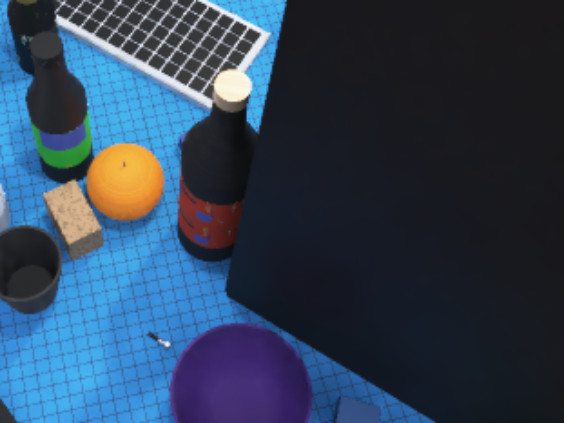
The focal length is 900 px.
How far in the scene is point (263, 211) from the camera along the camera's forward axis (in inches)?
29.38

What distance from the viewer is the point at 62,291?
945 millimetres

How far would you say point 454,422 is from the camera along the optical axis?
0.915 m

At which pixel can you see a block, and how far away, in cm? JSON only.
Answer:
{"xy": [356, 422], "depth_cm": 91.2}

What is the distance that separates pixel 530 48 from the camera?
0.440 meters

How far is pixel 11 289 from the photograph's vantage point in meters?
0.934

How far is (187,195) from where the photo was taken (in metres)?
0.858

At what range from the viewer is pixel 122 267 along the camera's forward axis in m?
0.964
